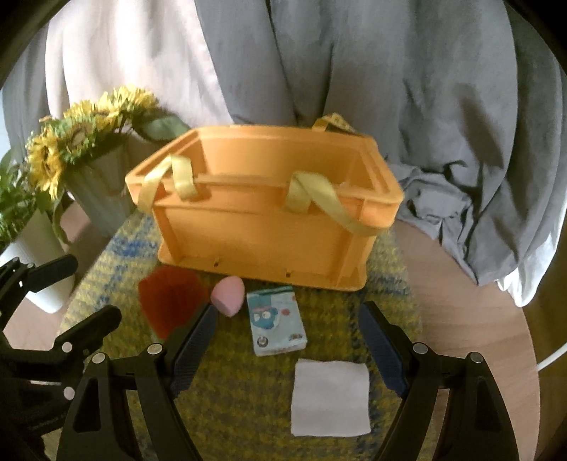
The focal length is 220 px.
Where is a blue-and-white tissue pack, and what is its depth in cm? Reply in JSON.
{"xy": [278, 332], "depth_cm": 19.4}
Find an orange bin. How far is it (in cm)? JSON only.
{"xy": [239, 228], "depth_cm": 22.4}
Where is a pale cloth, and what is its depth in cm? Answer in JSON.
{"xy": [329, 399], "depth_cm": 16.2}
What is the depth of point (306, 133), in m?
0.295
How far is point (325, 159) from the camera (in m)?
0.314
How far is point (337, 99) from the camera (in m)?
0.267
